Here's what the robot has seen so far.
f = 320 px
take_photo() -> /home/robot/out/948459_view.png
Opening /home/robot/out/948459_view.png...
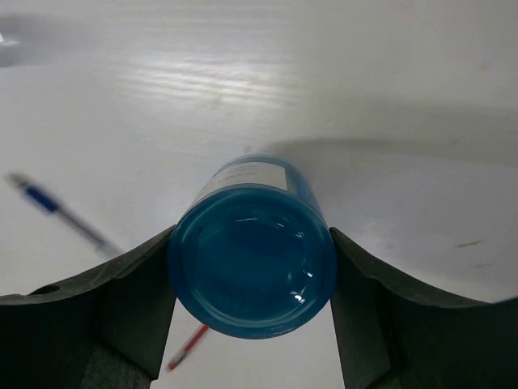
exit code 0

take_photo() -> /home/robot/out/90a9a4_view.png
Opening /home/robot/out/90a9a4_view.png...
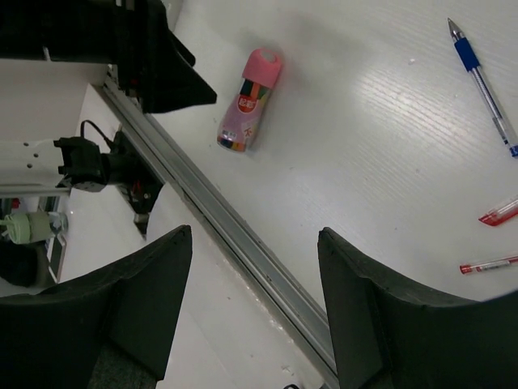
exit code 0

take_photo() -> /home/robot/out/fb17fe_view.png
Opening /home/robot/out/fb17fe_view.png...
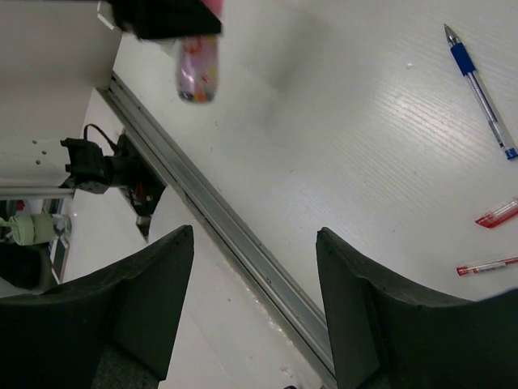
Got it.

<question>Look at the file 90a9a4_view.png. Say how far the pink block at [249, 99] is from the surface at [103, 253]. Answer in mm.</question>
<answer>My estimate is 576 mm.</answer>
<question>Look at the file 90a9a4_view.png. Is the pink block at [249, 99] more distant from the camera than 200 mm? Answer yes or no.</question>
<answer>yes</answer>
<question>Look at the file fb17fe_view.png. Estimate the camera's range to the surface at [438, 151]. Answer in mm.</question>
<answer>The camera is 300 mm from the surface at [438, 151].</answer>
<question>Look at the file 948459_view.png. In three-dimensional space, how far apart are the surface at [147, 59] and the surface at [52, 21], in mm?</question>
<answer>My estimate is 74 mm.</answer>
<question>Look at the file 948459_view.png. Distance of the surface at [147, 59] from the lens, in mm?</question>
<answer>Estimated at 203 mm.</answer>
